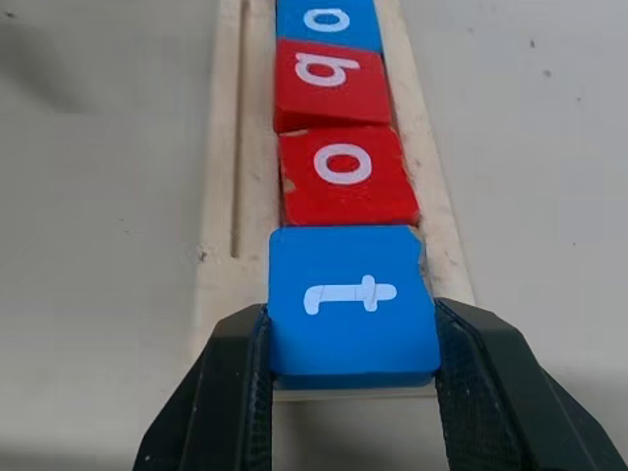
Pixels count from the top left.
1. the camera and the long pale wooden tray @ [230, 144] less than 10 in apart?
yes
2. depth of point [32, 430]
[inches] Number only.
4
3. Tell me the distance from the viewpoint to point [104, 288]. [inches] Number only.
5
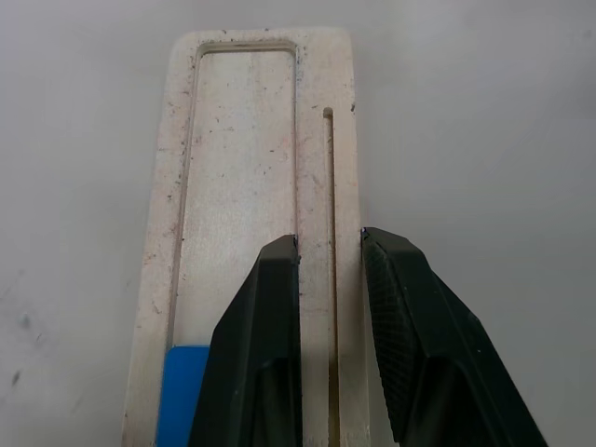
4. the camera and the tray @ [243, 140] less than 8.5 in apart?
yes
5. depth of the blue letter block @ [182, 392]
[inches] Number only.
4
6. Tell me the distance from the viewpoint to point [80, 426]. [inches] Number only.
4
